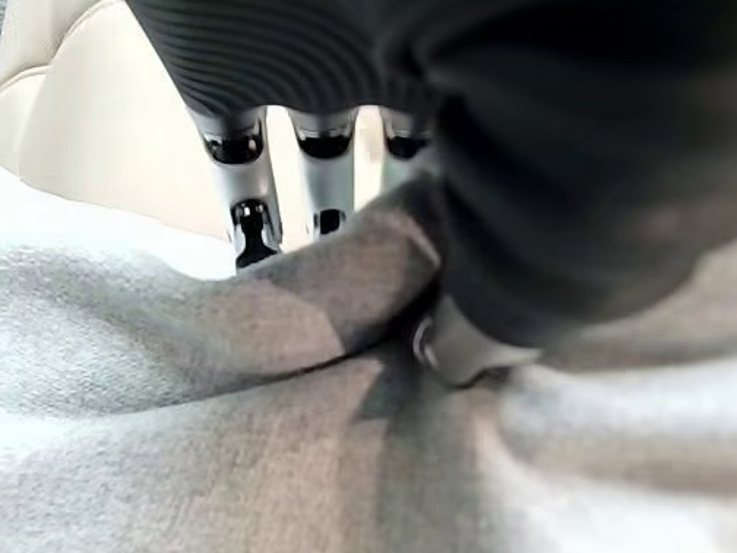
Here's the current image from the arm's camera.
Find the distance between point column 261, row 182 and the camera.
Around 0.137 metres.
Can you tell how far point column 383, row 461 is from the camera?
Around 0.090 metres.
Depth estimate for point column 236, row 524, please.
Around 0.082 metres.
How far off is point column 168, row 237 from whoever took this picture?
Around 0.101 metres.
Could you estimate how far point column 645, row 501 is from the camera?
Around 0.084 metres.
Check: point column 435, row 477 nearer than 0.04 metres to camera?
No.
